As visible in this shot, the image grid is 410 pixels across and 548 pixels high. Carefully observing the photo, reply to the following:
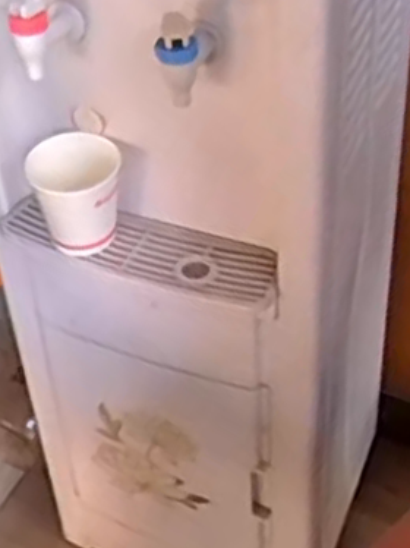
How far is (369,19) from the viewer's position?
616 mm

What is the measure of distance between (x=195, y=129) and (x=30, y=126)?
0.145 metres

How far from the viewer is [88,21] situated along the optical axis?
596mm

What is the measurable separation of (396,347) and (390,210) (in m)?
0.223

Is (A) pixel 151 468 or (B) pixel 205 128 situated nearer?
(B) pixel 205 128

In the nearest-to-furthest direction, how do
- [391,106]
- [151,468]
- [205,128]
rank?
[205,128]
[391,106]
[151,468]

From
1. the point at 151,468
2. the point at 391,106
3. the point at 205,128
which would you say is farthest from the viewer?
the point at 151,468

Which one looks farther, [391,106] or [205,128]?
[391,106]

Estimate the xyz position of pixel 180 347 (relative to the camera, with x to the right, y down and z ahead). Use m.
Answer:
(-0.019, 0.057, 0.719)

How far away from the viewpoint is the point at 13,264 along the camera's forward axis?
743mm

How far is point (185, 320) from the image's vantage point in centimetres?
69.6

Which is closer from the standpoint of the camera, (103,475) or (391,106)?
(391,106)

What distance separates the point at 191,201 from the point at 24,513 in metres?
0.592

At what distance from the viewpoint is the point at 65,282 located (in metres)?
0.727

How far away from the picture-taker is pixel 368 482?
3.715ft

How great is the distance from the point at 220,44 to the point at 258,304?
18.8cm

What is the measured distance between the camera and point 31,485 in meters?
1.136

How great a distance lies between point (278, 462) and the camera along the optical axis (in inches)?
31.04

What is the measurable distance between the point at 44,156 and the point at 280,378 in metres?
0.250

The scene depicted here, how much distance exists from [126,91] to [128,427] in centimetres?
32.6

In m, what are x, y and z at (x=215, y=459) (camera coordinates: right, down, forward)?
(0.009, 0.157, 0.803)

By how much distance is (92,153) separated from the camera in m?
0.652

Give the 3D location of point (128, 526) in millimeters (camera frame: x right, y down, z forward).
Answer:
(-78, 249, 934)
